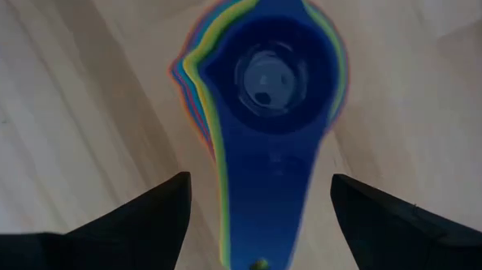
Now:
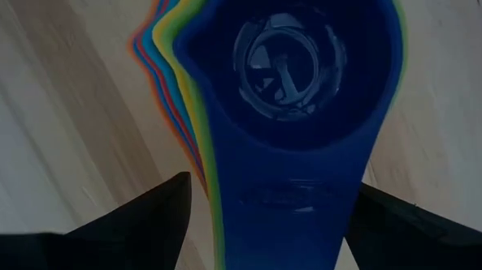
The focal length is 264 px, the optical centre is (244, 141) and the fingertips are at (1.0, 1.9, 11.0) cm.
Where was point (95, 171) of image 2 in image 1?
[131, 162]
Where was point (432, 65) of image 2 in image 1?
[390, 70]
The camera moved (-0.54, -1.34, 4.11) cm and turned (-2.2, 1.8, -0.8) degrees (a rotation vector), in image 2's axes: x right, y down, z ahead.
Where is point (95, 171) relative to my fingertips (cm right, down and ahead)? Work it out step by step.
Same point in image 1: (131, 162)
Lens distortion: small
With the camera's turn undone = (131, 162) rotated by (2.2, -1.8, 0.8) degrees = (121, 150)
Disparity in x = 121 - 95 = 26 px
Pixels from centre = 121 - 244 = -123 px
Depth = (focal length * move right - pixels from centre * move ahead) / disparity = (264 * (-0.54) - (-123) * 4.11) / 26 = (-142.56 - (-505.53)) / 26 = 362.97 / 26 = 14.0 cm
Right of the camera = (x - centre x) * depth / focal length = (95 - 244) * 14.0 / 264 = -7.9 cm
Down from the camera = (y - centre y) * depth / focal length = (171 - 141) * 14.0 / 264 = 1.6 cm
Offset = (right, down, depth) - fingertips = (-7.9, 1.6, 14.0) - (1.0, 1.9, 11.0) = (-8.9, -0.3, 3.0) cm
If I closed now, would that point be between the fingertips? no
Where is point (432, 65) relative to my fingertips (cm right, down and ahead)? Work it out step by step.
Same point in image 1: (390, 70)
Lens distortion: small
With the camera's turn undone = (390, 70) rotated by (2.2, -1.8, 0.8) degrees = (382, 62)
Disparity in x = 382 - 432 = -50 px
Pixels from centre = 382 - 244 = 138 px
Depth = (focal length * move right - pixels from centre * move ahead) / disparity = (264 * (-0.54) - 138 * 4.11) / (-50) = (-142.56 - 567.18) / (-50) = -709.74 / (-50) = 14.2 cm
Right of the camera ≈ 10.3 cm
Down from the camera ≈ -4.2 cm
Offset = (right, down, depth) - fingertips = (10.3, -4.2, 14.2) - (1.0, 1.9, 11.0) = (9.3, -6.1, 3.2) cm
If I closed now, would that point be between the fingertips? no
